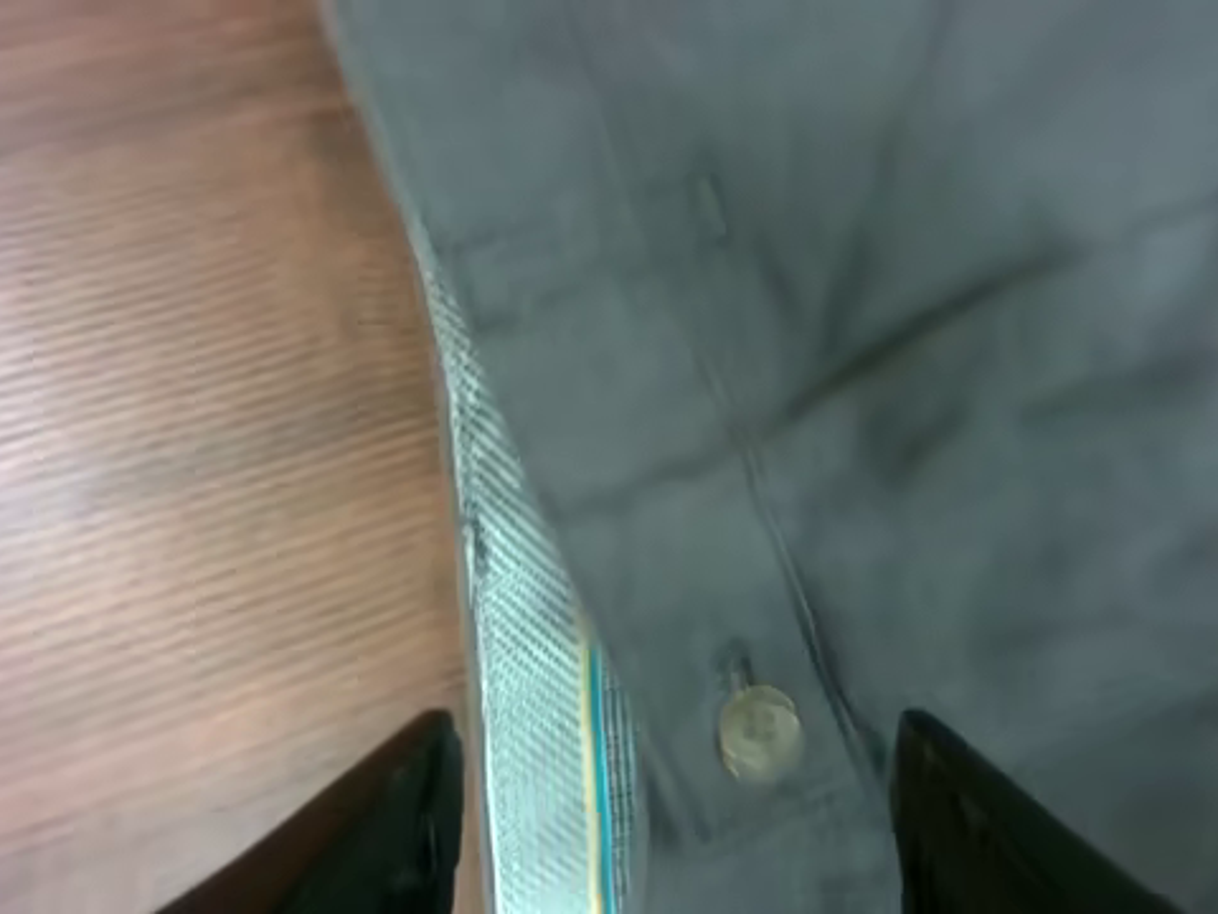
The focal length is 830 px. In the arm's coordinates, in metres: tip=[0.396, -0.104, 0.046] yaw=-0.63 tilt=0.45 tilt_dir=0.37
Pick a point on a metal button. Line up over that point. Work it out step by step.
Metal button: pixel (757, 737)
Going straight down, the gripper lands at: (599, 618)
Offset right in the picture ≈ 0.032 m
Offset up in the picture ≈ -0.026 m
Picture right, in the arm's axes = (cos(yaw), sin(yaw)) = (cos(-0.63), sin(-0.63)) = (0.808, -0.589)
Picture up, in the arm's axes = (-sin(yaw), cos(yaw)) = (0.589, 0.808)
Move = offset right × picture right + offset up × picture up = 0.032 × (0.808, -0.589) + (-0.026) × (0.589, 0.808) = (0.011, -0.040) m
New position = tip + move = (0.396, -0.104) + (0.011, -0.040) = (0.407, -0.144) m
Distance to move = √(0.011² + (-0.040)²) = 0.041 m
Lined up to begin with (within 0.02 m)? 0.041 ≥ 0.02, so no
